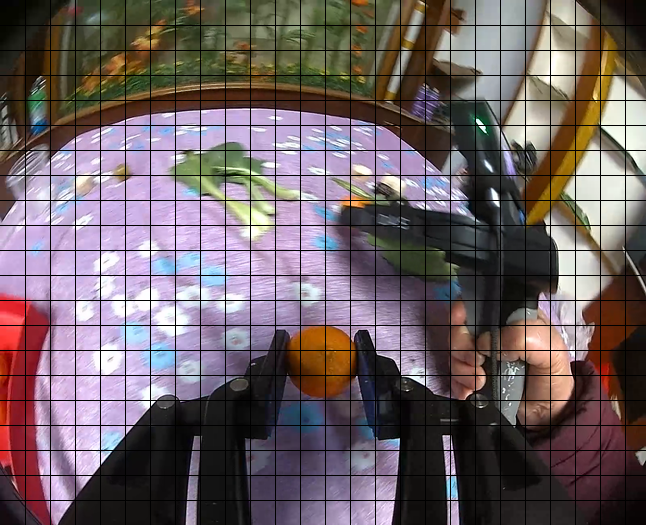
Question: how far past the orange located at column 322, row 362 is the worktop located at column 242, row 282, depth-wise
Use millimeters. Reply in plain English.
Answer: Estimated 84 mm.

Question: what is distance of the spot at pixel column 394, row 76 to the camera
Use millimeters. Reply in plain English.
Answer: Approximately 1109 mm.

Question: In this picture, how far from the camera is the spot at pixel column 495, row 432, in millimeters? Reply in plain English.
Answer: About 49 mm from the camera.

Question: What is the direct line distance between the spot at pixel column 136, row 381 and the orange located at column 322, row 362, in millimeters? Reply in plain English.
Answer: Around 123 mm.

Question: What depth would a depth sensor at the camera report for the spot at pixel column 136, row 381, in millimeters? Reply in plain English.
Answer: Approximately 113 mm.

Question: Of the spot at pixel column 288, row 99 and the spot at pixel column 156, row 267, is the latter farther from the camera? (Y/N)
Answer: N.

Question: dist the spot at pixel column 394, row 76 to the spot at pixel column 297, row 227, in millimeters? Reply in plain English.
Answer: Just about 1513 mm.

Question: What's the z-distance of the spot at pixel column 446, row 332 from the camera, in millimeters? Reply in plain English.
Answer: That's 197 mm.

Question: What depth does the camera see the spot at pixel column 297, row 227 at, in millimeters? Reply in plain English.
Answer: Close to 236 mm.

